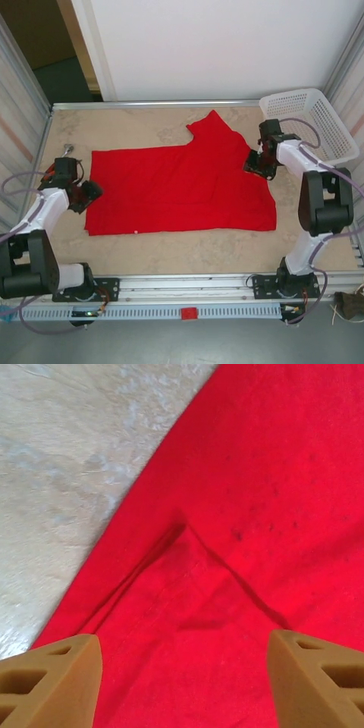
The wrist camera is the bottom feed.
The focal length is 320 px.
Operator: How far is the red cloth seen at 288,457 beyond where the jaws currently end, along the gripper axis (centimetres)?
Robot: 10.1 cm.
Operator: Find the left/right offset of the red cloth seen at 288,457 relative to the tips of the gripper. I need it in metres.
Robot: 0.057 m right.
